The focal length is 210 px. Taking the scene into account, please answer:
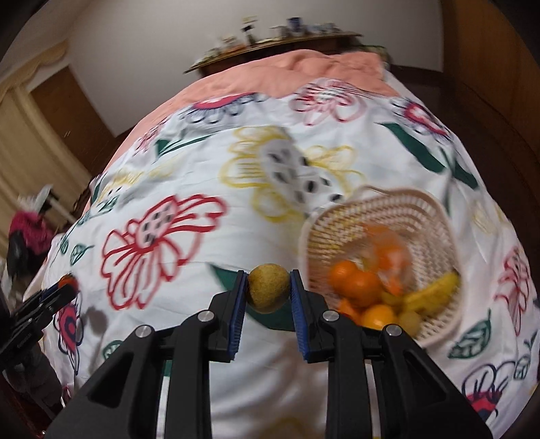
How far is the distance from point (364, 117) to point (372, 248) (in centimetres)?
28.5

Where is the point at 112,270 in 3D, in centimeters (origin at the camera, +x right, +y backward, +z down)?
(-21.0, -21.6, 6.7)

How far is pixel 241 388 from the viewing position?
10.6cm

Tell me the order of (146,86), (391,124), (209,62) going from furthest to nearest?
(146,86)
(209,62)
(391,124)

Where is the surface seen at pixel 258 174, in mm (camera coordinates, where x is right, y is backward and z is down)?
(-14, -251, -54)

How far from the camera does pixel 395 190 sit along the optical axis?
201 millimetres

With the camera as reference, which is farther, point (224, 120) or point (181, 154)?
point (224, 120)

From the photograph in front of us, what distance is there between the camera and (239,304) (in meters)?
0.091

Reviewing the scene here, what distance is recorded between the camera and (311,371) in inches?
5.51

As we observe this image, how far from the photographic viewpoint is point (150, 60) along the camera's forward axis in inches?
77.86

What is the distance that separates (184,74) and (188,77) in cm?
7.7

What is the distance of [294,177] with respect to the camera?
12.14 inches

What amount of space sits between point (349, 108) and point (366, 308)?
0.372 m

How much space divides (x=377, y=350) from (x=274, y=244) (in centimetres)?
14.8

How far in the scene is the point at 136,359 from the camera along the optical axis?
4.9cm

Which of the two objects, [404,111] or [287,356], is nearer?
[287,356]

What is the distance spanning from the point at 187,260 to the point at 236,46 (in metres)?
2.770

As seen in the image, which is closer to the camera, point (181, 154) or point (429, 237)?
point (429, 237)

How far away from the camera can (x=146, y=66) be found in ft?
6.672

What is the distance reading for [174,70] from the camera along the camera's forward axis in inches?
85.90

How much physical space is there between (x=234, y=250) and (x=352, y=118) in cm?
34.0

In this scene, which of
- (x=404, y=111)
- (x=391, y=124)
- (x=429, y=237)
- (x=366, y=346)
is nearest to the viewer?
(x=366, y=346)

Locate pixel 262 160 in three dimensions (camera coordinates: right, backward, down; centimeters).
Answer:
(-0.9, -26.9, -7.8)
